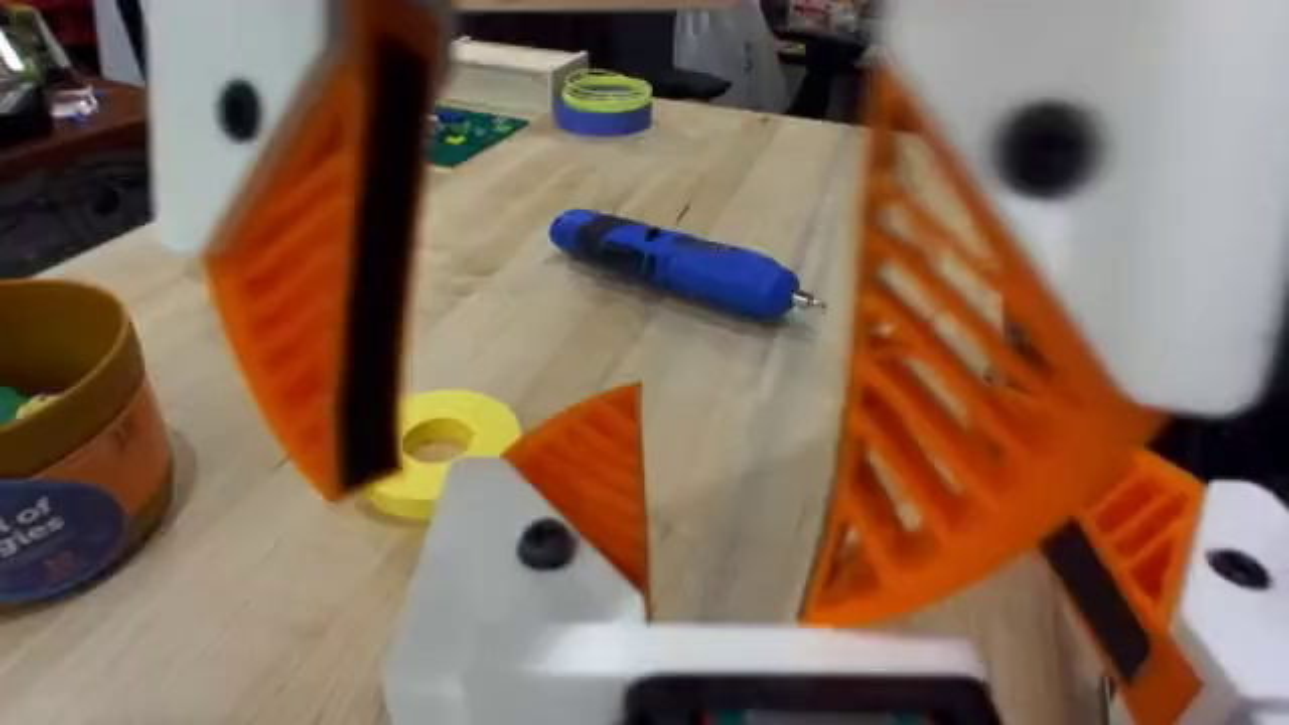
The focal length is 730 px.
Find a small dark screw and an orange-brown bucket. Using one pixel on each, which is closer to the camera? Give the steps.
Small dark screw: at (548, 542), depth ≈ 11.7 cm
Orange-brown bucket: at (83, 450), depth ≈ 30.4 cm
Depths: 11.7 < 30.4
Closer to the camera: small dark screw
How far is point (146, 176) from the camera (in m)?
2.943
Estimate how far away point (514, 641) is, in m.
0.108
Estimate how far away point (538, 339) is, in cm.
51.3
